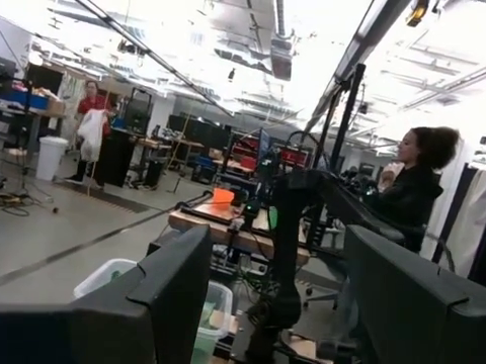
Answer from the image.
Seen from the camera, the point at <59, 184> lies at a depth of 514.8 centimeters.
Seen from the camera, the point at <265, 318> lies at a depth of 67.7 centimeters.
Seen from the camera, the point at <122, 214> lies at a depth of 456.6 centimeters.
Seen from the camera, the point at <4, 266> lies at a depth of 251.4 centimeters.
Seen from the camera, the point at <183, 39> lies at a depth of 573.6 centimeters.
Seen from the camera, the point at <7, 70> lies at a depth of 371.5 centimeters.
